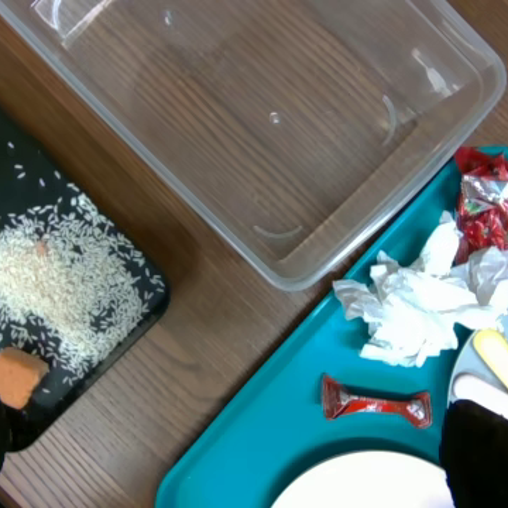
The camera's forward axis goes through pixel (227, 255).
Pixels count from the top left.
Q1. Tell me the coordinates of the red foil wrapper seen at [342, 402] in the camera's frame of reference, where the axes are x right, y down, z forward, in centimetres.
A1. (8.7, 11.0, 34.1)

